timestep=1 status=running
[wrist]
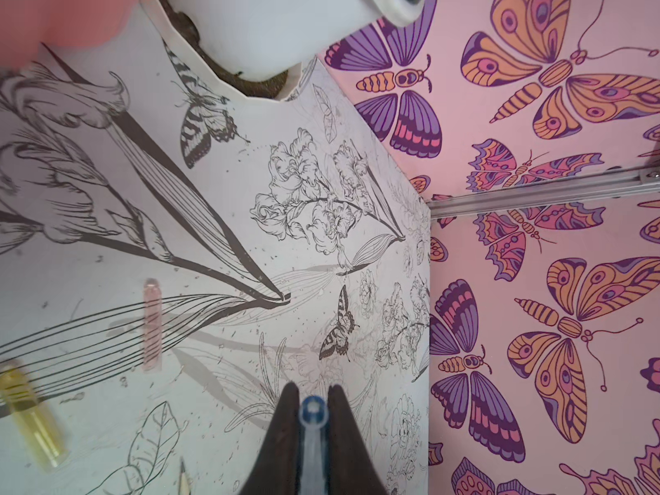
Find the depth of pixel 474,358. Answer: 618 mm.
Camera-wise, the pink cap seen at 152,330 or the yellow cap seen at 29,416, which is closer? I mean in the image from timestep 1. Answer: The yellow cap.
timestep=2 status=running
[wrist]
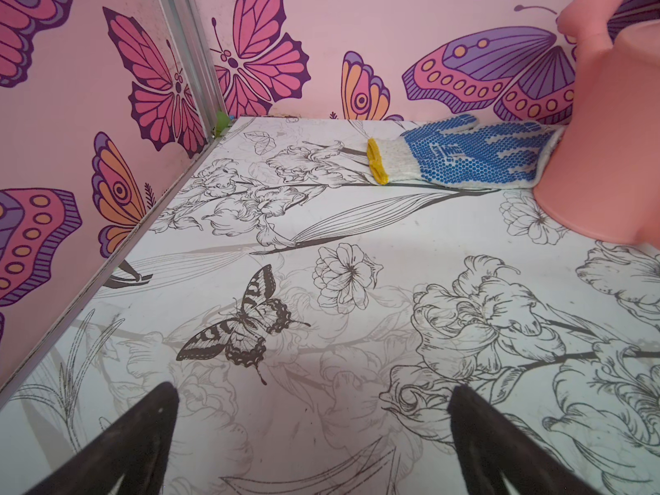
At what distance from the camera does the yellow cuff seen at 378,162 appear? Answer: 302 mm.
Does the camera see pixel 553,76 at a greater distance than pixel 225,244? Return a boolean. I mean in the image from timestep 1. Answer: True
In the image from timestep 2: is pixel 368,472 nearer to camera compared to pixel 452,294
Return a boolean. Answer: True
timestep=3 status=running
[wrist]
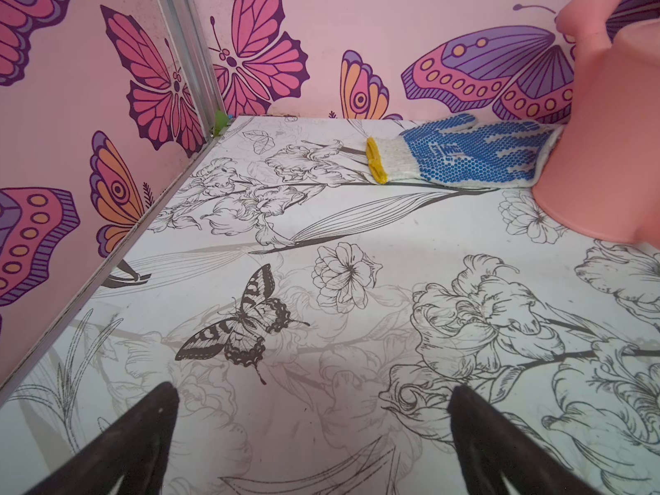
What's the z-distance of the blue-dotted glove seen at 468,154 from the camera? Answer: 313 mm.
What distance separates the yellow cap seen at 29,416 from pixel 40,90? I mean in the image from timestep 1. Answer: 152 mm.
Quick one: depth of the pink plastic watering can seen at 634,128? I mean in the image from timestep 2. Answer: 189 mm.
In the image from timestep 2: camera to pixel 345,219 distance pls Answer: 268 mm.
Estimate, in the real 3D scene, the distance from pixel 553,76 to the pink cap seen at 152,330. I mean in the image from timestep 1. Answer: 540 mm.
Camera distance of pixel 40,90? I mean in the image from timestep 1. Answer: 134 mm.
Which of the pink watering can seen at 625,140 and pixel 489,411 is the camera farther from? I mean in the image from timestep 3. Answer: The pink watering can seen at 625,140.
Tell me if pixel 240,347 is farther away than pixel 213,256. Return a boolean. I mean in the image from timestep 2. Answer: False
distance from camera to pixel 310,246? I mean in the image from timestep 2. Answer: 248 mm.
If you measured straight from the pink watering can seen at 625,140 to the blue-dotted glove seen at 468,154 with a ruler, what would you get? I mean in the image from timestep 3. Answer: 130 mm.
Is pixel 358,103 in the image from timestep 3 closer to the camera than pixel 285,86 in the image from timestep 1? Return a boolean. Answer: False
